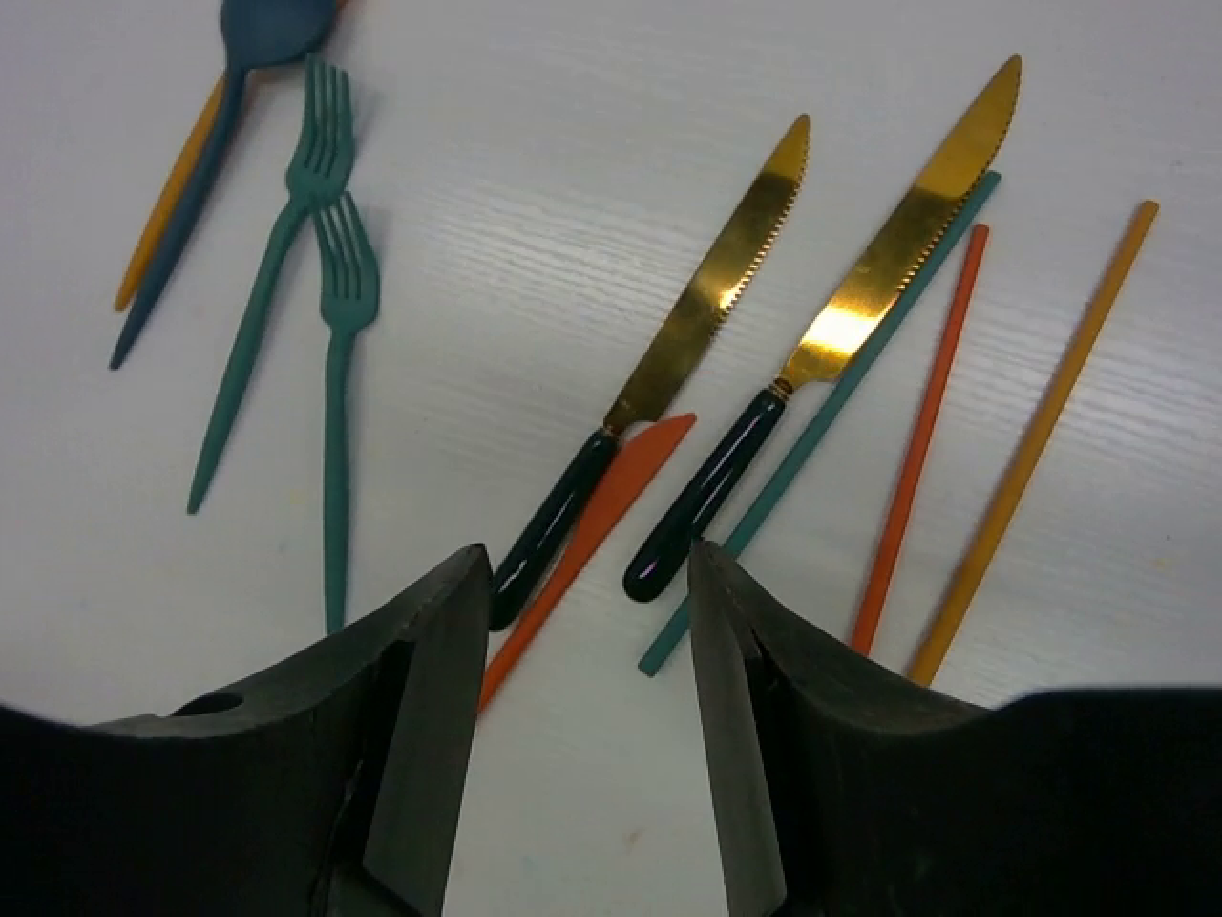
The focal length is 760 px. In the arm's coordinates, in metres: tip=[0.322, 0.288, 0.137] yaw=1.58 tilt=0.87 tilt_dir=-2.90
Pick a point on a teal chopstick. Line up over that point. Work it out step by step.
Teal chopstick: pixel (749, 526)
Where the gripper would land: (680, 512)
Offset right in the picture ≈ 0.022 m
Offset up in the picture ≈ -0.005 m
Picture right, in the arm's axes = (cos(yaw), sin(yaw)) = (cos(1.58), sin(1.58)) = (-0.009, 1.000)
Picture up, in the arm's axes = (-sin(yaw), cos(yaw)) = (-1.000, -0.009)
Move = offset right × picture right + offset up × picture up = 0.022 × (-0.009, 1.000) + (-0.005) × (-1.000, -0.009) = (0.005, 0.022) m
Goal = tip + move = (0.322, 0.288) + (0.005, 0.022) = (0.327, 0.310) m
Distance to move = √(0.005² + 0.022²) = 0.023 m
Lined up to begin with (within 0.02 m)? 0.023 ≥ 0.02, so no
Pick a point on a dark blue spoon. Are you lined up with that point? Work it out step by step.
Dark blue spoon: pixel (270, 33)
Where the gripper would land: (680, 512)
Offset right in the picture ≈ -0.134 m
Offset up in the picture ≈ 0.162 m
Picture right, in the arm's axes = (cos(yaw), sin(yaw)) = (cos(1.58), sin(1.58)) = (-0.009, 1.000)
Picture up, in the arm's axes = (-sin(yaw), cos(yaw)) = (-1.000, -0.009)
Move = offset right × picture right + offset up × picture up = -0.134 × (-0.009, 1.000) + 0.162 × (-1.000, -0.009) = (-0.161, -0.135) m
Goal = tip + move = (0.322, 0.288) + (-0.161, -0.135) = (0.161, 0.153) m
Distance to move = √((-0.161)² + (-0.135)²) = 0.210 m
Lined up (within 0.02 m)? 0.210 ≥ 0.02, so no
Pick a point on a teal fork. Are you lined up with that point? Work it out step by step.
Teal fork: pixel (325, 157)
Where the gripper would land: (680, 512)
Offset right in the picture ≈ -0.122 m
Offset up in the picture ≈ 0.124 m
Picture right, in the arm's axes = (cos(yaw), sin(yaw)) = (cos(1.58), sin(1.58)) = (-0.009, 1.000)
Picture up, in the arm's axes = (-sin(yaw), cos(yaw)) = (-1.000, -0.009)
Move = offset right × picture right + offset up × picture up = -0.122 × (-0.009, 1.000) + 0.124 × (-1.000, -0.009) = (-0.123, -0.123) m
Goal = tip + move = (0.322, 0.288) + (-0.123, -0.123) = (0.199, 0.165) m
Distance to move = √((-0.123)² + (-0.123)²) = 0.174 m
Lined up (within 0.02 m)? 0.174 ≥ 0.02, so no
